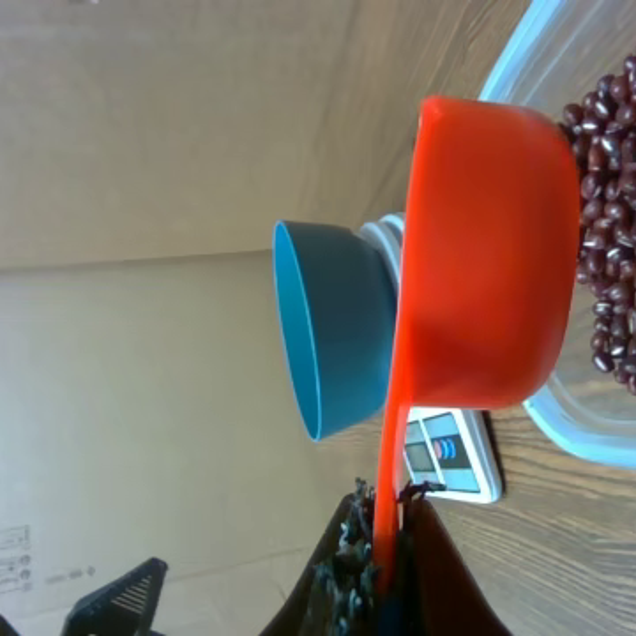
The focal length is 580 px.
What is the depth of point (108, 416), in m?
1.06
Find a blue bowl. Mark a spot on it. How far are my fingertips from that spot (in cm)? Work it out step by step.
Where the fingertips would meet: at (400, 525), depth ~ 9.5 cm
Blue bowl: at (333, 281), depth ~ 36.7 cm
Forward = object depth - fingertip depth = 36.7 - 9.5 = 27.2 cm
Right of the fingertips ~ -4.3 cm
Down from the fingertips ~ -5.6 cm
Straight-line distance = sqrt(forward**2 + right**2 + down**2) = sqrt(27.2**2 + (-4.3)**2 + (-5.6)**2) = 28.1 cm
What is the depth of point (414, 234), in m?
0.09
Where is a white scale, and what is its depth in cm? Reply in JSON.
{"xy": [447, 451], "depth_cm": 40.3}
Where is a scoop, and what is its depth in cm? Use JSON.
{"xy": [490, 237], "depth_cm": 8.8}
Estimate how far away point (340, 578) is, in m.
0.07
